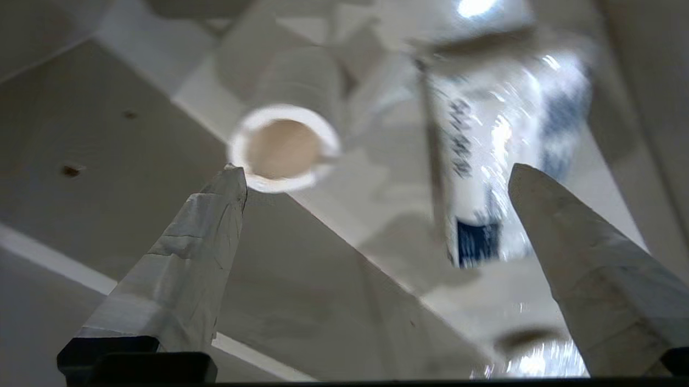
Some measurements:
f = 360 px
The camera depth at the spot at column 353, row 336 is 30.5 cm.
In the real scene, the spot at column 65, row 309 and the spot at column 469, row 342 are separated by 46.9 cm, point to point.
The spot at column 353, row 336 and the spot at column 323, row 92 are 21.0 cm apart.
The spot at column 340, row 245 and the spot at column 257, row 131 sit about 19.7 cm from each other.
In this image, the spot at column 340, row 245 is behind the spot at column 65, row 309 by roughly 19.4 cm.
The depth of the spot at column 257, row 131 is 18.4 cm.
The spot at column 134, row 180 has a depth from the camera of 21.2 cm.
